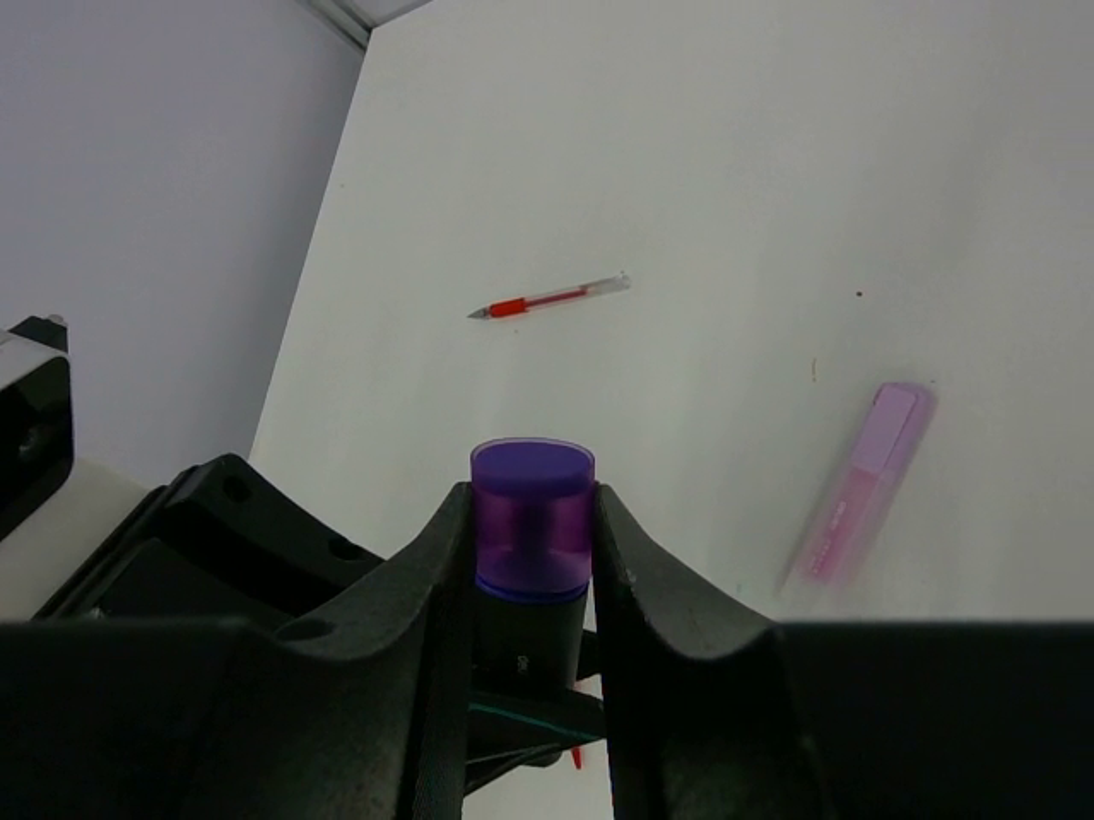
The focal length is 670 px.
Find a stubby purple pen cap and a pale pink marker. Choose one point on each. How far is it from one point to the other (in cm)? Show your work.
Stubby purple pen cap: pixel (534, 486), depth ~ 13.4 cm
Pale pink marker: pixel (848, 521), depth ~ 30.6 cm
Gap across the image ~ 14.6 cm
Depth gap = 30.6 - 13.4 = 17.2 cm
Straight-line distance = sqrt(gap across the image**2 + depth gap**2) = sqrt(14.6**2 + 17.2**2) = 22.6 cm
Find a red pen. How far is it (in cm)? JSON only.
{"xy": [617, 282], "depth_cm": 43.9}
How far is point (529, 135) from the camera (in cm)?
53.4
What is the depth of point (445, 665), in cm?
8.5
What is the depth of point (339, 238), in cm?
66.0
